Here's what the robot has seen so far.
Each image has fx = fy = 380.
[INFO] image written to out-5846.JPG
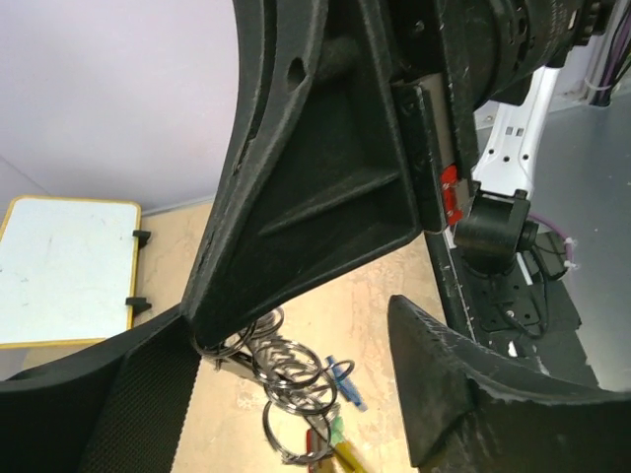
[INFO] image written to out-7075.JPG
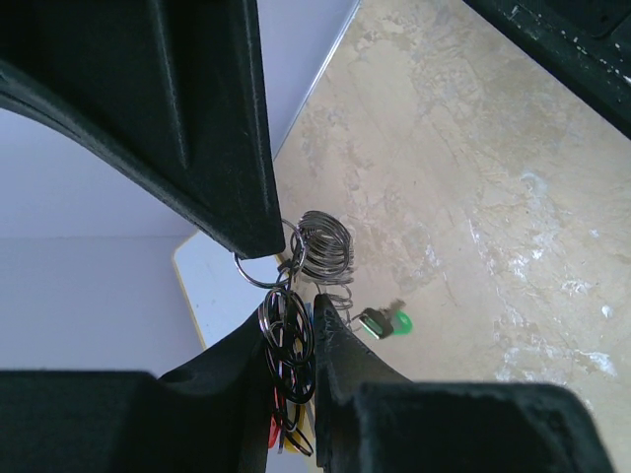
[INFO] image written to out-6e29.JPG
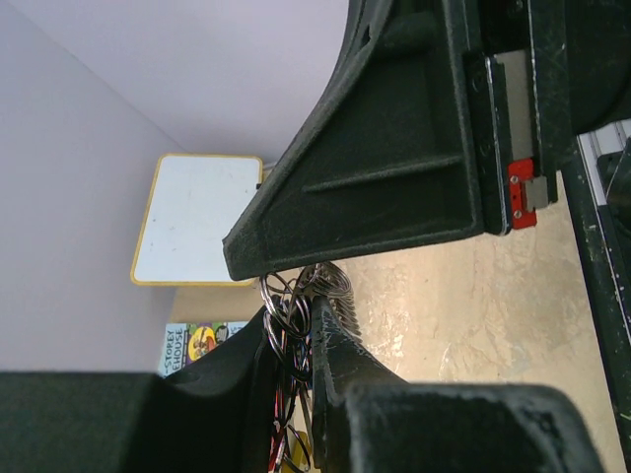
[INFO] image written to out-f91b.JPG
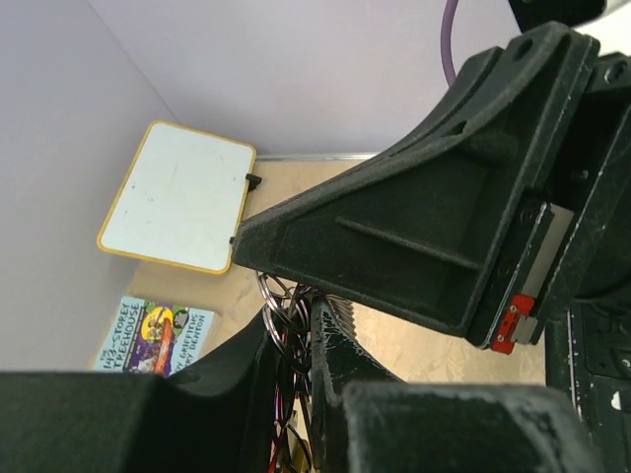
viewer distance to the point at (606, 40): 13.1 centimetres
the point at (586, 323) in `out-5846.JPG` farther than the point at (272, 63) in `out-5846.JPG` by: 33.5 centimetres
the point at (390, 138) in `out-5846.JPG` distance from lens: 11.6 centimetres
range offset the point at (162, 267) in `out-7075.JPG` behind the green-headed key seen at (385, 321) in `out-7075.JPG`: 30.4 centimetres
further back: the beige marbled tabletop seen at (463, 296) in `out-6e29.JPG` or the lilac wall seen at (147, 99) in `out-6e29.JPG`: the lilac wall
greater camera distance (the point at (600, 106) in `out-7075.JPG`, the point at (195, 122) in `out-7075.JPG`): the point at (600, 106) in `out-7075.JPG`
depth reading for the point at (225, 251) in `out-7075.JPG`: 79.3 centimetres
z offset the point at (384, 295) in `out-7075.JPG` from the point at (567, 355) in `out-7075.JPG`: 18.5 centimetres
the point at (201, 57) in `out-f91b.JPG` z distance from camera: 68.2 centimetres
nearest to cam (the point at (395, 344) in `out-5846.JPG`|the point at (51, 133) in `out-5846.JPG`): the point at (395, 344) in `out-5846.JPG`
